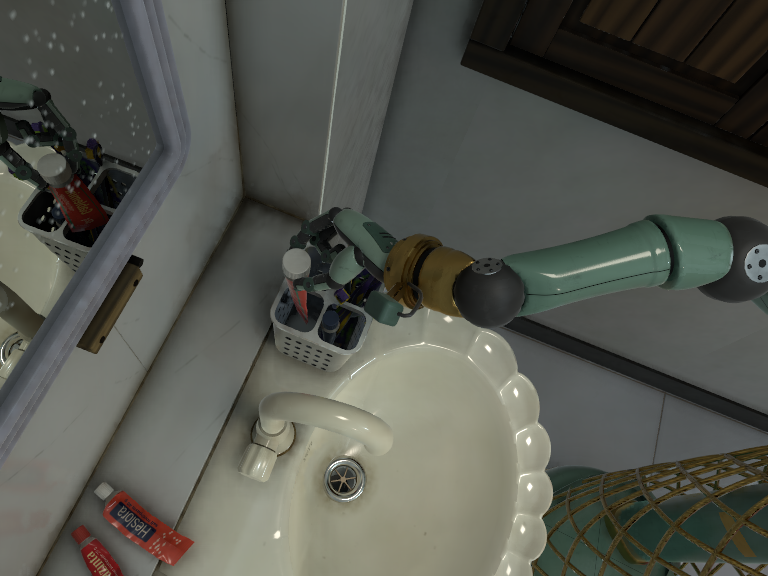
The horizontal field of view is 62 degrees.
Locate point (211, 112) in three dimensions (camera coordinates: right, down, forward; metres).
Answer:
(-0.178, -0.182, 0.657)

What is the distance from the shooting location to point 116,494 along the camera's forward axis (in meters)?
0.71

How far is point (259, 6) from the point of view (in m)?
0.57

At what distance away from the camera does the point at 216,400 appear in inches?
30.91

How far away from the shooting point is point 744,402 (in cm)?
176.1

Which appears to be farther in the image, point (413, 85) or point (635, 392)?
point (635, 392)

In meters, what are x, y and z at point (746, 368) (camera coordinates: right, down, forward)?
(0.912, 0.202, 1.597)

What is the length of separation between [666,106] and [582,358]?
1027 millimetres

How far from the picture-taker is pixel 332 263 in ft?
1.88

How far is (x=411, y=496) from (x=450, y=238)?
76.7 centimetres

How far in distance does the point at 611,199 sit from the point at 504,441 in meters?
0.59

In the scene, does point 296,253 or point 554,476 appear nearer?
point 296,253

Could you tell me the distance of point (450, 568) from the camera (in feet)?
2.74

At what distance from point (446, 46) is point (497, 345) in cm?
49.8

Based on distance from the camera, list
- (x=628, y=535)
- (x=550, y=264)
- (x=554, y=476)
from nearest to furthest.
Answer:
(x=550, y=264) < (x=628, y=535) < (x=554, y=476)

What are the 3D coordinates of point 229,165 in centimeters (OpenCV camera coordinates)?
(-19.0, -15.1, 78.2)

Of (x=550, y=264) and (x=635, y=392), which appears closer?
(x=550, y=264)

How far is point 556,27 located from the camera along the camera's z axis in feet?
2.97

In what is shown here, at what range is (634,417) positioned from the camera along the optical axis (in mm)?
1809

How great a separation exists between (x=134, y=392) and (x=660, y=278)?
1.964 ft

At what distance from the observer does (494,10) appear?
2.943 ft

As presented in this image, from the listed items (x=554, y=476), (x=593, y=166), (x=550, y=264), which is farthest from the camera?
(x=554, y=476)

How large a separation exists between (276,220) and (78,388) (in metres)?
0.37
